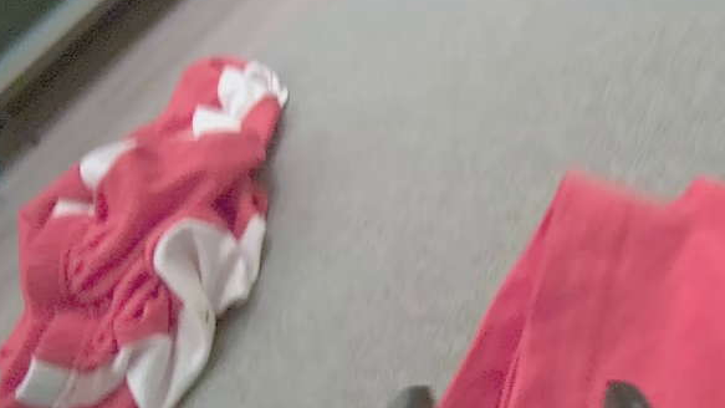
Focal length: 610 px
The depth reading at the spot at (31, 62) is 199.5 cm.
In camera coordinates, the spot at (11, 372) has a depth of 31.9 cm.
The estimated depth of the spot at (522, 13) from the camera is 34.0 cm.
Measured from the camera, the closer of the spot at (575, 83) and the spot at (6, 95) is the spot at (575, 83).
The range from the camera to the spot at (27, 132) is 213.8 cm.
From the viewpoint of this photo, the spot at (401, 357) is 21.3 cm away.
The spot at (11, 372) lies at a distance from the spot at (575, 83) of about 29.0 cm.
